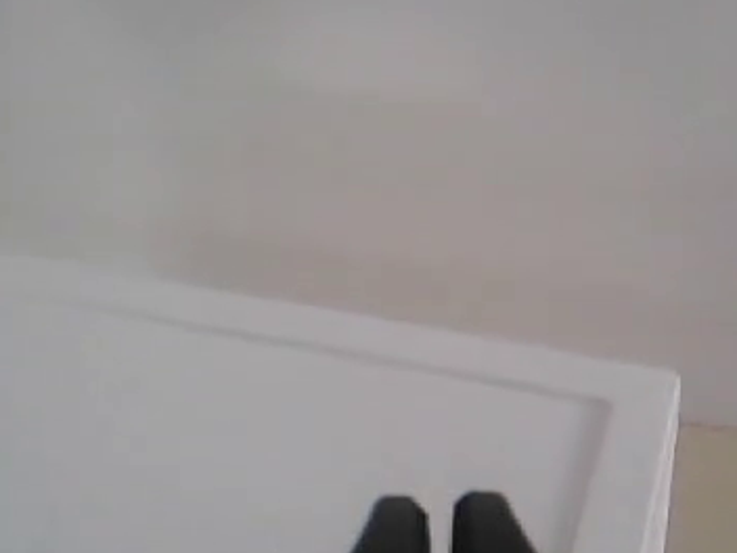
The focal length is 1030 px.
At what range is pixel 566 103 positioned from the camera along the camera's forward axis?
53.6cm

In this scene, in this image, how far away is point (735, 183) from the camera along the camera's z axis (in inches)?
20.81

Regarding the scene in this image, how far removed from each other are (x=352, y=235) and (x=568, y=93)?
17.1 centimetres

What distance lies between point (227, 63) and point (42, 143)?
6.24 inches

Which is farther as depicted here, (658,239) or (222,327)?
(658,239)

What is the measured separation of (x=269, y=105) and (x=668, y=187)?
23.1cm

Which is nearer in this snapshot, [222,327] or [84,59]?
[222,327]

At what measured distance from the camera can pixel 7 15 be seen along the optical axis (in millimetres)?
629

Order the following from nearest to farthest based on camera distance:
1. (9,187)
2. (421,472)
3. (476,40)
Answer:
(421,472)
(476,40)
(9,187)

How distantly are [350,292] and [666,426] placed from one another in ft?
1.198

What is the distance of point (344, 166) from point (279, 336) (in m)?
0.249

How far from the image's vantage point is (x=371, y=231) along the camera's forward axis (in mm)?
632

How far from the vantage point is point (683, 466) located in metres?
0.617

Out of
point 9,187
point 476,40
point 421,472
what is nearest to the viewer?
point 421,472

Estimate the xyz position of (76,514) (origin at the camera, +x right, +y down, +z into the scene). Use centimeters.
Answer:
(-8.9, 7.3, 32.6)

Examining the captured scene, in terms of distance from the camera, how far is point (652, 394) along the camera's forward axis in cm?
33.1

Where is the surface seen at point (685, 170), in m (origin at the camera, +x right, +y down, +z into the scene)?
(0.167, -0.056, 0.535)

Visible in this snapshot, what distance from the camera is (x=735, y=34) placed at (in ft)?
1.585

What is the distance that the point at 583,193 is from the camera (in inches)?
22.24

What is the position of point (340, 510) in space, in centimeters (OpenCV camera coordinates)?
(-0.8, 7.1, 31.3)

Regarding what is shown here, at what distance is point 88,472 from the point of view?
1.110ft

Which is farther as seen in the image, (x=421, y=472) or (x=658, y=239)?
(x=658, y=239)

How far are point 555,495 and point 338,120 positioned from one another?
33.3 cm
